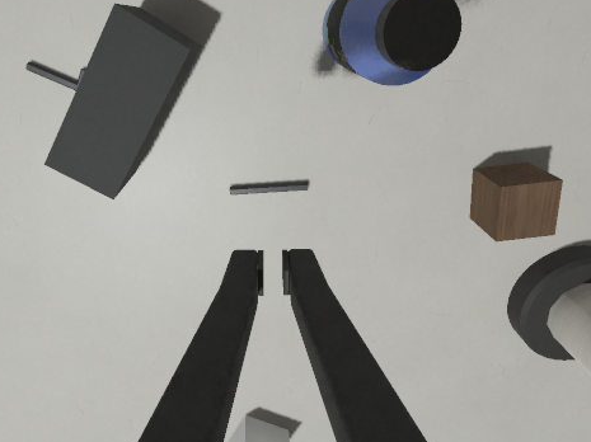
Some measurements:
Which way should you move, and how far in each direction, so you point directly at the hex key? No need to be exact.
That's 13 centimetres left and 5 centimetres up.
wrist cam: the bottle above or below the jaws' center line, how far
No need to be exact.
Around 7 centimetres up, I think.
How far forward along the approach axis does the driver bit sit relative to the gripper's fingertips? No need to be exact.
14 centimetres along the approach axis.
